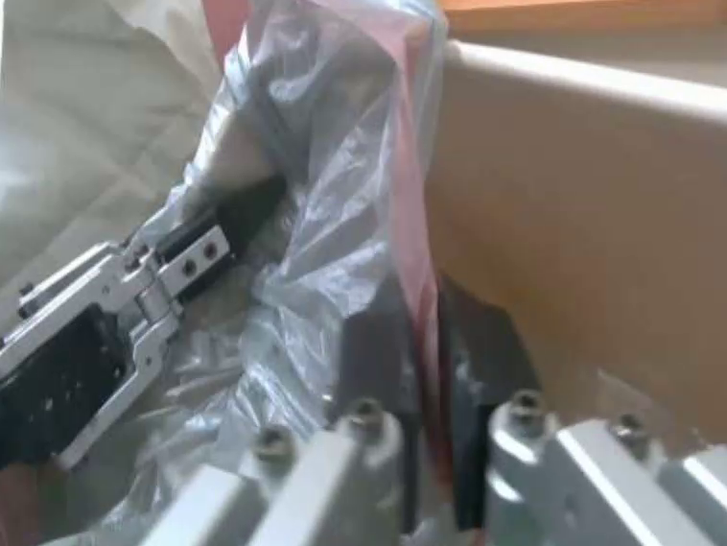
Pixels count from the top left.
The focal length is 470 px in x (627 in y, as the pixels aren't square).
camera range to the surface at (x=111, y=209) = 12.8 in.
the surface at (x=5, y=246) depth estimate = 11.3 in.
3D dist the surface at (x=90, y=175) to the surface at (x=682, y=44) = 14.8 in.
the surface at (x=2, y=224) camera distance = 11.1 in.
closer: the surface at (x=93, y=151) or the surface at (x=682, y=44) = The surface at (x=682, y=44).
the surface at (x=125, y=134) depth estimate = 12.9 in.
